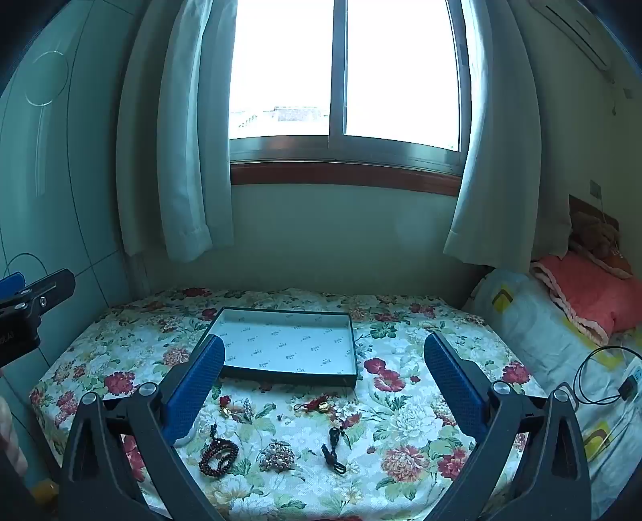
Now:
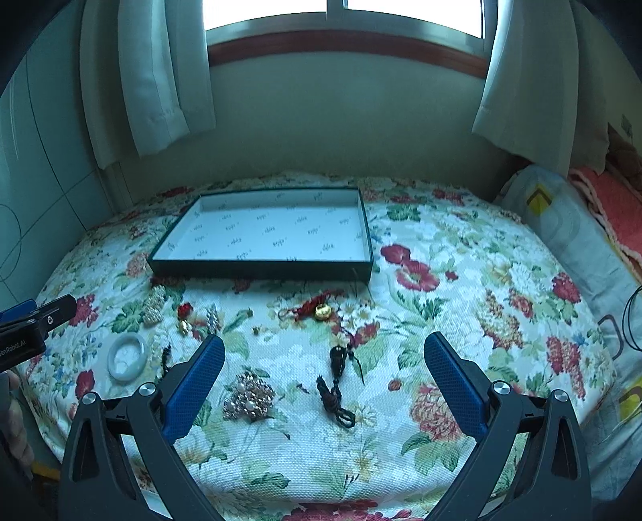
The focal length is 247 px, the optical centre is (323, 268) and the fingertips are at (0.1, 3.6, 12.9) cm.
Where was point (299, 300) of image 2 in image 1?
[307, 399]
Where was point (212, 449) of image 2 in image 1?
[252, 489]
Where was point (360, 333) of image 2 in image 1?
[348, 420]
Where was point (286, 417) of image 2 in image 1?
[302, 469]
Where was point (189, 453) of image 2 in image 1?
[234, 492]
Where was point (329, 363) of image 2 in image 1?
[329, 438]
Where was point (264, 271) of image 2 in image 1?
[281, 378]
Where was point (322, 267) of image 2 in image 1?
[322, 377]
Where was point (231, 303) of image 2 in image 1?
[259, 398]
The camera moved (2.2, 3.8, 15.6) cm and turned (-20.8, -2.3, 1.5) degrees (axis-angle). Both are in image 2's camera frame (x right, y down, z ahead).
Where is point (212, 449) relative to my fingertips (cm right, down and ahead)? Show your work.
In image 1: (252, 489)
Lens distortion: too large to triangulate
Depth by eye ≈ 16.1 cm
Right of the camera ≈ -10.1 cm
Down from the camera ≈ 16.4 cm
Offset = (right, down, depth) - fingertips = (-10.1, 16.4, 16.1) - (0.1, 3.6, 12.9) = (-10.2, 12.8, 3.2) cm
Between the fingers? no
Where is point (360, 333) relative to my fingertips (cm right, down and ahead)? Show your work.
In image 1: (348, 420)
Lens distortion: too large to triangulate
Depth by eye ≈ 25.7 cm
Right of the camera ≈ 3.9 cm
Down from the camera ≈ 7.0 cm
Offset = (right, down, depth) - fingertips = (3.9, 7.0, 25.7) - (0.1, 3.6, 12.9) = (3.8, 3.4, 12.8) cm
Between the fingers? no
